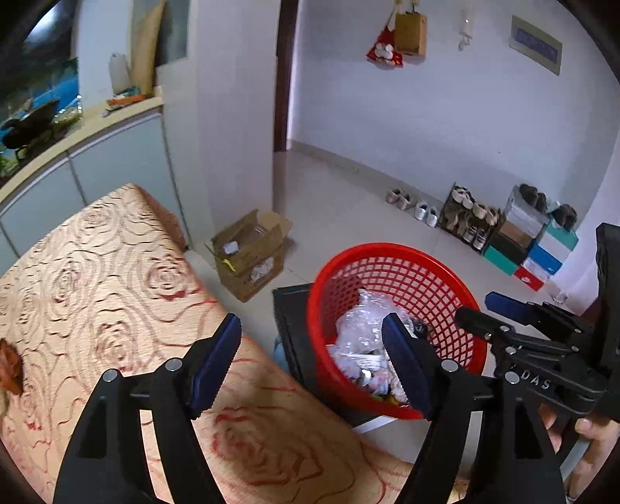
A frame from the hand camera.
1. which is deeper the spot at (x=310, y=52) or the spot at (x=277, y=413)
the spot at (x=310, y=52)
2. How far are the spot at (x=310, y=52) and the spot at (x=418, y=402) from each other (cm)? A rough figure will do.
219cm
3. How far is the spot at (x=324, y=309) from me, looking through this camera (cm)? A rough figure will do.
27cm
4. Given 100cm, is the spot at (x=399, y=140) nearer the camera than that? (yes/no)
no
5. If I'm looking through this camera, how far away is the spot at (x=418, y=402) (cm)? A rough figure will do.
7cm
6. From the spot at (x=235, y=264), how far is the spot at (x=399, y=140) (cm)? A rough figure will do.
146cm
